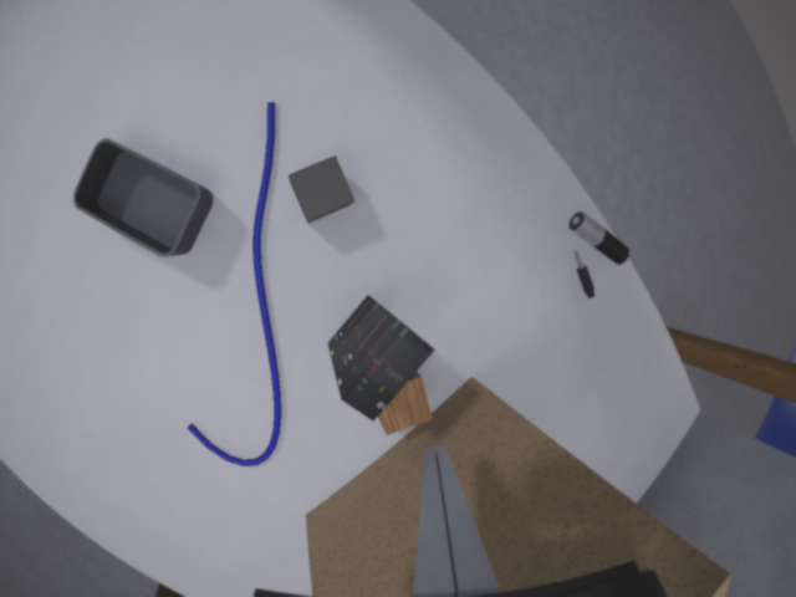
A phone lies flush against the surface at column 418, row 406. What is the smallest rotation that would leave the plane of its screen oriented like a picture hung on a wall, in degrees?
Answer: 90
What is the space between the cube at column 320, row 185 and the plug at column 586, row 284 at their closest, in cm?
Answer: 19.9
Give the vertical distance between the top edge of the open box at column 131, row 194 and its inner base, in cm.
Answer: 3.2
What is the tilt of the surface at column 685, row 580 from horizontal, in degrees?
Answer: 90
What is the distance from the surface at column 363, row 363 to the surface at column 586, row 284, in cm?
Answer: 23.3
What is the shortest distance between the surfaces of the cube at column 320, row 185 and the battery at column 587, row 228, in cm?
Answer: 19.1
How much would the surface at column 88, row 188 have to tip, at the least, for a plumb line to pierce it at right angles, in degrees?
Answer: 90
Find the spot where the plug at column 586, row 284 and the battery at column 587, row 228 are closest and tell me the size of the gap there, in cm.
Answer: 1.2
